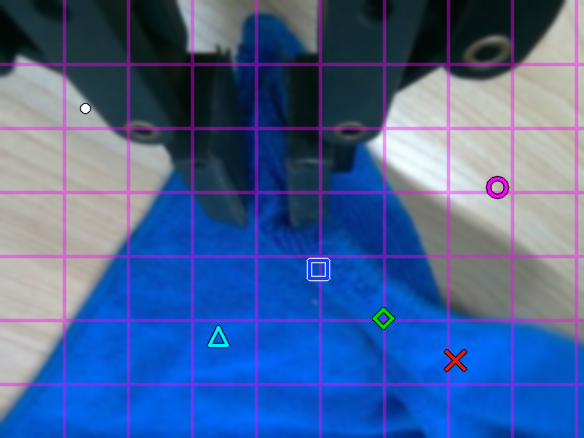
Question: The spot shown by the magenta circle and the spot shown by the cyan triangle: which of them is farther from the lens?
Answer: spot shown by the cyan triangle

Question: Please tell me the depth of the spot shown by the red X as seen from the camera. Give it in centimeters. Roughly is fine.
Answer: 16

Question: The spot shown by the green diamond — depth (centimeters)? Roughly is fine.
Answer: 14

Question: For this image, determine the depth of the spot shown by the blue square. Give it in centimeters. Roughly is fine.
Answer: 12

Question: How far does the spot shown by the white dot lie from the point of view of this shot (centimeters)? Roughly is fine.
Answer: 13

